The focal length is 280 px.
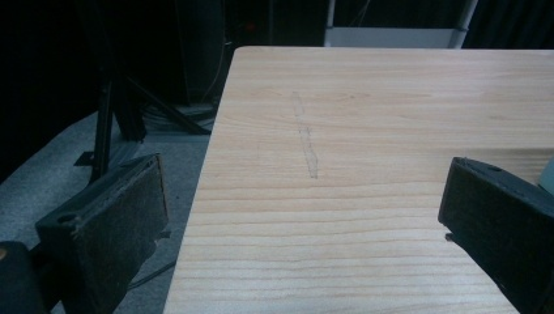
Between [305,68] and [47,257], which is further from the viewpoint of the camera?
[305,68]

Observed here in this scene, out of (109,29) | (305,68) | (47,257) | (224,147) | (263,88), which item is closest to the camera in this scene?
(47,257)

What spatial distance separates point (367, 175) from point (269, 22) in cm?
140.1

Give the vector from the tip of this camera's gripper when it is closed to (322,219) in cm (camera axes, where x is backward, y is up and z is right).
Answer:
(-5.7, -3.0, 1.7)

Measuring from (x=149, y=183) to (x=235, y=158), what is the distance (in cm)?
13.8

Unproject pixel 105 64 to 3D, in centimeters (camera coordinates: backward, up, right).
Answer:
(-106.4, 34.9, -65.0)

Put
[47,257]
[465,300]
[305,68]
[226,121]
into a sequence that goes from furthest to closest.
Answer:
1. [305,68]
2. [226,121]
3. [465,300]
4. [47,257]

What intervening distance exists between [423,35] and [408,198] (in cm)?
121.4

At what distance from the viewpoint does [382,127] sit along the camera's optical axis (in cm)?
26.1

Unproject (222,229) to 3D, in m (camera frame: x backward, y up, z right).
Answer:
(-0.163, -0.042, -0.031)

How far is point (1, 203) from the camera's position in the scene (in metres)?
1.002

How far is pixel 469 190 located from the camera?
0.268 ft

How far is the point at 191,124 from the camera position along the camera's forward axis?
1.317 metres

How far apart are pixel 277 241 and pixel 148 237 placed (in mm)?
89

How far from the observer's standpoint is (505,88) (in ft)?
1.134

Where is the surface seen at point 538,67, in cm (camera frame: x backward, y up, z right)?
(-41.7, 13.3, 38.7)

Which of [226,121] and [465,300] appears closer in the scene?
[465,300]

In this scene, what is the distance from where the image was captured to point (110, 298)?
0.063m

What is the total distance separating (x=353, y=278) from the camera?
5.53 inches

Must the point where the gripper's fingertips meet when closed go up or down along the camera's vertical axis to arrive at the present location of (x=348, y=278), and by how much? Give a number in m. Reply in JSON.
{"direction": "down", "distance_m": 0.052}

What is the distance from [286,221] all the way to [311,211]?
0.70 inches

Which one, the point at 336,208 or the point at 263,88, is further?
the point at 263,88

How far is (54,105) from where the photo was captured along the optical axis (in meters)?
1.246

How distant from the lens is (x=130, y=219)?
0.071 metres

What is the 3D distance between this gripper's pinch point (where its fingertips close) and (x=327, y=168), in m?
0.102

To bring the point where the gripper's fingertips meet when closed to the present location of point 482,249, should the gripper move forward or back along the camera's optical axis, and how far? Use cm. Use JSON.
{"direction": "back", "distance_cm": 3.6}
